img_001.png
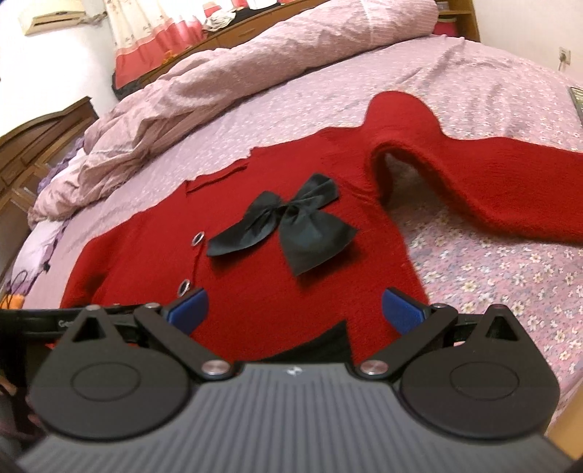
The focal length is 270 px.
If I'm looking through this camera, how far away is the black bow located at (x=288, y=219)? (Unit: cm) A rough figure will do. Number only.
28
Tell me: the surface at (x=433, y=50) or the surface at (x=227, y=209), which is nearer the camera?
surface at (x=227, y=209)
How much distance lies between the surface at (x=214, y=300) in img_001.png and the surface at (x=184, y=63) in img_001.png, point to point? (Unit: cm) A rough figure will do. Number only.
122
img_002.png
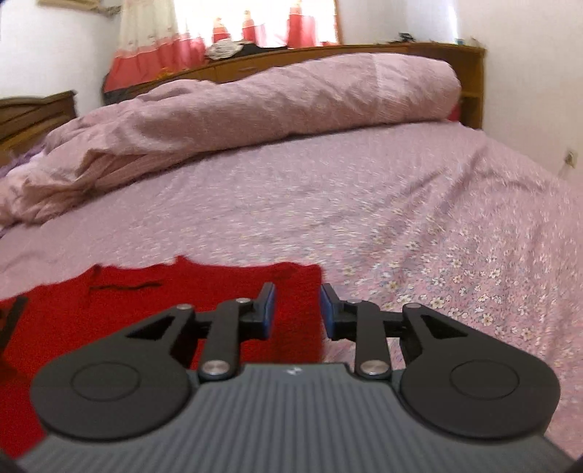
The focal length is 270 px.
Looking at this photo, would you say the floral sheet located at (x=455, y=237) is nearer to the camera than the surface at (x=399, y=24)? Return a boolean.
True
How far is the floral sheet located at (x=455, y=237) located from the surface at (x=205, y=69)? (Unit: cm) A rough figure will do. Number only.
234
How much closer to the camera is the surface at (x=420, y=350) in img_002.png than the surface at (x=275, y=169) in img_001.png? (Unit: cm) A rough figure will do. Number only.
30
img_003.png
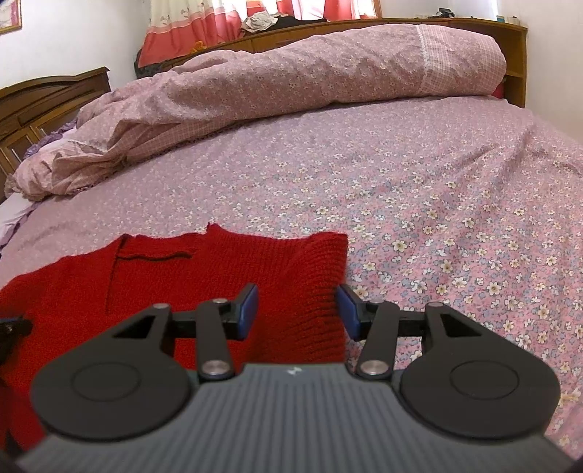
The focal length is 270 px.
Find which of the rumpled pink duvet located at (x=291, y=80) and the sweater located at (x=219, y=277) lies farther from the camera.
rumpled pink duvet
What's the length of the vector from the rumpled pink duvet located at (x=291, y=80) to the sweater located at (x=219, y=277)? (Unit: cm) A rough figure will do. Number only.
46
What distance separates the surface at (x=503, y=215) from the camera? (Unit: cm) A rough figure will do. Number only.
20
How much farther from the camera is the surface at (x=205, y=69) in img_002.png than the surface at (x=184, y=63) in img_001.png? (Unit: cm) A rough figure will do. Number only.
91
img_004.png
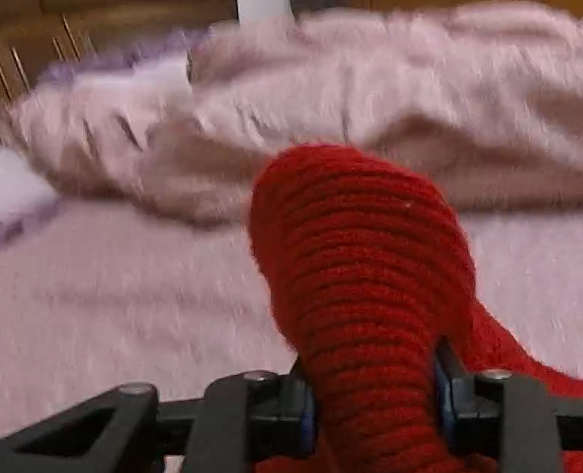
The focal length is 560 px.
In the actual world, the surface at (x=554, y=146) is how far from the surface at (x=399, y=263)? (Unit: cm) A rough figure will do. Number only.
53
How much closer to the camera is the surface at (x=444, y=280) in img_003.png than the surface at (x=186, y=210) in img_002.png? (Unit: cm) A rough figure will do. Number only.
24
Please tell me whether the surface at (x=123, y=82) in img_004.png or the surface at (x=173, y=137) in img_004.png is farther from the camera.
surface at (x=123, y=82) in img_004.png
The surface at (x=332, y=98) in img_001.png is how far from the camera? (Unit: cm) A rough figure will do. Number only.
49
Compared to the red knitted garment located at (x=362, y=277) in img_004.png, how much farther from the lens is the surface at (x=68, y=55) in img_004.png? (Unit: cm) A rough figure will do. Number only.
130
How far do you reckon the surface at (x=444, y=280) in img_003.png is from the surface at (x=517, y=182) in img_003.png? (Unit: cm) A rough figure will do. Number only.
18
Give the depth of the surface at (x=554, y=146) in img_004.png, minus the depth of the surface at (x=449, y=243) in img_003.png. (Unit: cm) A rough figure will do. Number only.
37
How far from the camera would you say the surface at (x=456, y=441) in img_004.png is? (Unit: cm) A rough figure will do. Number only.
9
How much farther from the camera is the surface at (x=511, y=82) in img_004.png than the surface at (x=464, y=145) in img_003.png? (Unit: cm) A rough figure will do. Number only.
26
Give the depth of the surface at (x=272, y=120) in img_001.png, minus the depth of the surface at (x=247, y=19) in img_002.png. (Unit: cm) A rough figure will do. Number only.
-148
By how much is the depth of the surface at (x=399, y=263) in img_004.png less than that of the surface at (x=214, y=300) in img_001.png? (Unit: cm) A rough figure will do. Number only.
14
